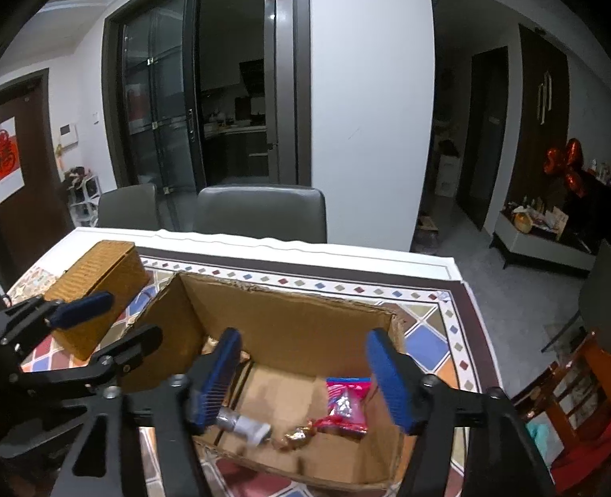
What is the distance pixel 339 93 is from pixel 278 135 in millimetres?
504

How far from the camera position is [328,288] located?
445mm

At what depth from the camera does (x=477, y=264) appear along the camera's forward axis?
5.558ft

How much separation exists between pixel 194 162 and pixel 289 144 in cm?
62.9

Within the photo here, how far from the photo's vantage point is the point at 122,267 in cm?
38.1

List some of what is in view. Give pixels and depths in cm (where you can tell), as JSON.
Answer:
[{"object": "pink packet", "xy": [347, 405], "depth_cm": 21.9}, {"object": "grey stick pack", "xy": [245, 425]}, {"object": "gold-and-red wrapped candy", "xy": [297, 435], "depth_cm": 20.9}, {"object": "woven brown box", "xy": [101, 277], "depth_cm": 32.6}, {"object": "open cardboard box", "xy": [285, 313], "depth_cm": 22.9}]

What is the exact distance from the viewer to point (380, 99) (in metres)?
0.968

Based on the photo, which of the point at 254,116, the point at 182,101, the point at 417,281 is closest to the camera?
the point at 417,281

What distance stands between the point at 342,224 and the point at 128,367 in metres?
1.323

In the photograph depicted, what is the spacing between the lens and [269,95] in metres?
1.272

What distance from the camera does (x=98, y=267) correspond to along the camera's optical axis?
1.148 ft

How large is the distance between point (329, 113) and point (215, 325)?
43.36 inches

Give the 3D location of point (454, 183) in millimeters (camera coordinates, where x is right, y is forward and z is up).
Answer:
(1997, 2808, 910)

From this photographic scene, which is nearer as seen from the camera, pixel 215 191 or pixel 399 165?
pixel 215 191

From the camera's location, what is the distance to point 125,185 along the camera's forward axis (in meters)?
1.549

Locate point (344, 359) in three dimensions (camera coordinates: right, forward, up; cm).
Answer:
(4.2, 24.5, -11.9)

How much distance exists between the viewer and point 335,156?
1.172 meters

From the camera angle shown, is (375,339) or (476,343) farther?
(476,343)
